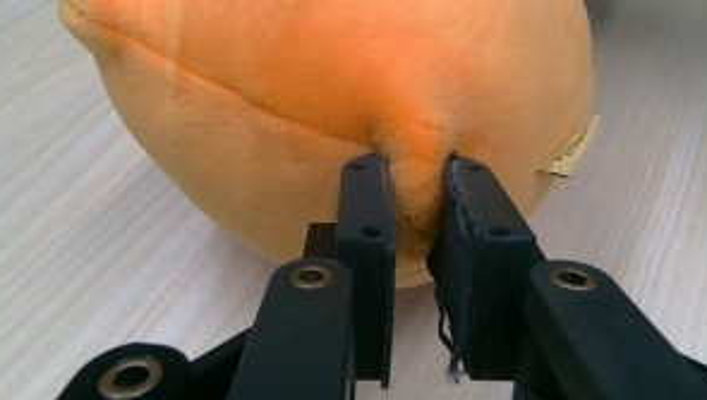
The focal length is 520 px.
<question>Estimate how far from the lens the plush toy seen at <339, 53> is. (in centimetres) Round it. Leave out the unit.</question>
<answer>11</answer>
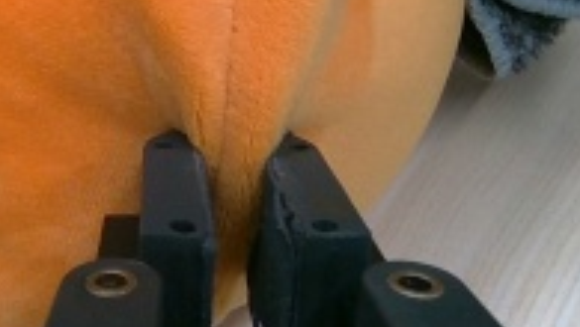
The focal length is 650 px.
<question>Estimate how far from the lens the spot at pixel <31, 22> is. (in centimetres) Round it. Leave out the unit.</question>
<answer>9</answer>
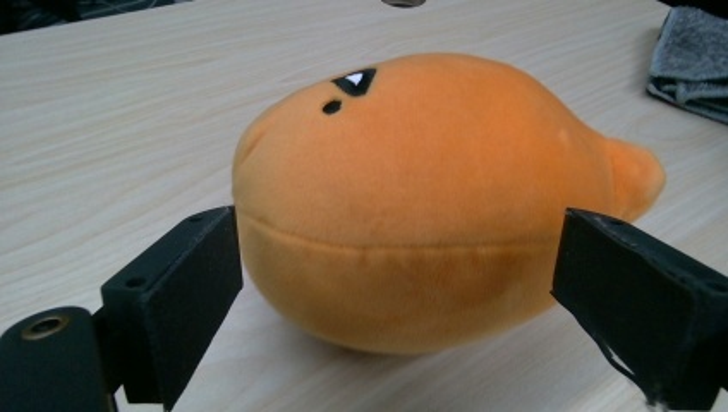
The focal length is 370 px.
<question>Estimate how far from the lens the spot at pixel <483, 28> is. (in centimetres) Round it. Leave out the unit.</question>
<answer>36</answer>
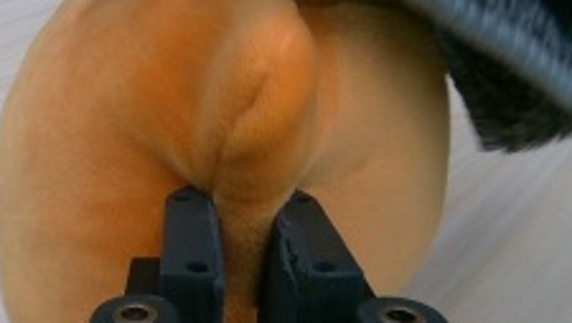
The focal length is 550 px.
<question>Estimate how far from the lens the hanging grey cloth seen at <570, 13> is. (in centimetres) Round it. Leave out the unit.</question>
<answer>11</answer>
